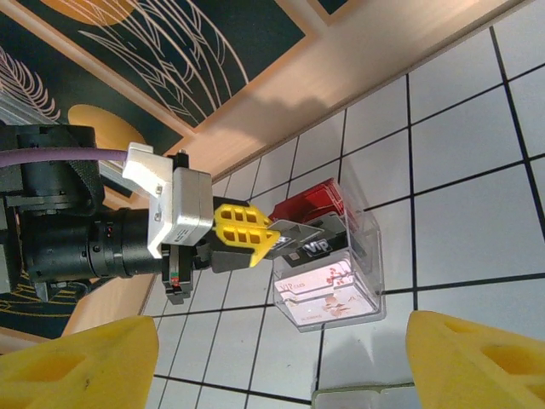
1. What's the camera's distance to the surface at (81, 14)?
518 mm
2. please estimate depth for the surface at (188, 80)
583 mm
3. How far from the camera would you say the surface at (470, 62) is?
373 mm
